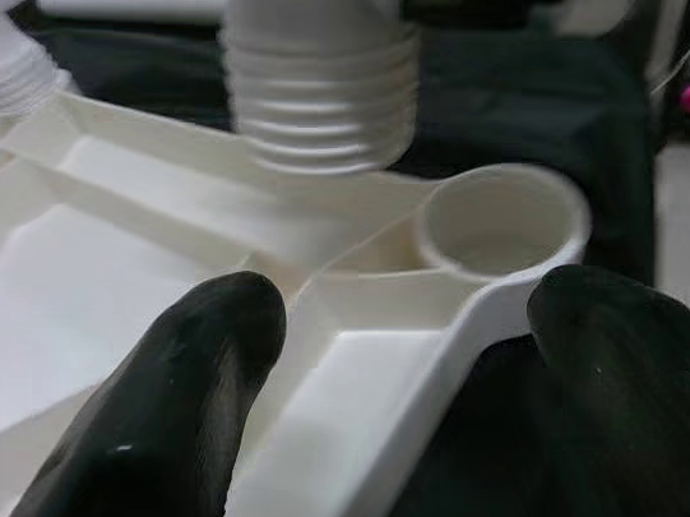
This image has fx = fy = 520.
closer one? point (614, 442) / point (242, 278)
Answer: point (614, 442)
Please report the distance between the lens and point (651, 333). A rough figure will do.
Answer: 7cm
How far apart, point to point, are point (645, 400) and point (193, 433)? A rough figure will do.
Answer: 6cm
